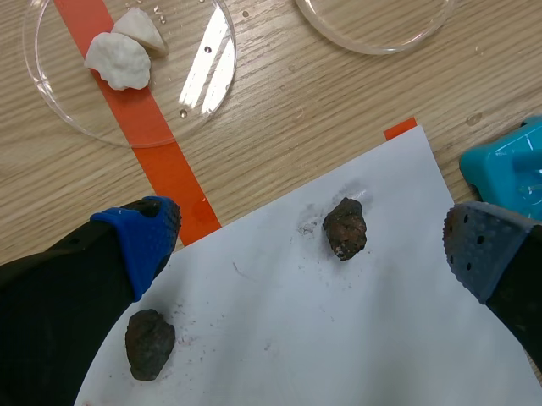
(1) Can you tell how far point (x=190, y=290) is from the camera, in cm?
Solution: Approximately 15.9 centimetres.
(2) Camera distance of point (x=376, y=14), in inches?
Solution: The depth is 6.8 inches.
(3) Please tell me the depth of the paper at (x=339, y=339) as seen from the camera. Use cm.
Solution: 16.9 centimetres from the camera.
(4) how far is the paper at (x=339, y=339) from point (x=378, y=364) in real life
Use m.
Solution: Around 0.026 metres.
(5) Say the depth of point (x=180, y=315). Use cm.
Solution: The depth is 15.8 centimetres.
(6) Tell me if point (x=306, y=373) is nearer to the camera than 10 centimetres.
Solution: no
